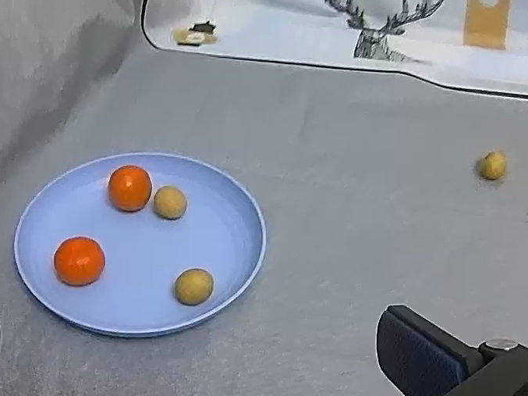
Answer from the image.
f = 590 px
What does the orange at (79, 257) measure across?
[A] 16 mm [B] 25 mm [C] 39 mm
[C] 39 mm

What's the z-distance of the orange at (79, 257) from the camera?
[A] 923 mm [B] 196 mm [C] 425 mm
[C] 425 mm

What depth does the camera see the yellow-green fruit at (192, 288) at?
[A] 414 mm [B] 226 mm
[A] 414 mm

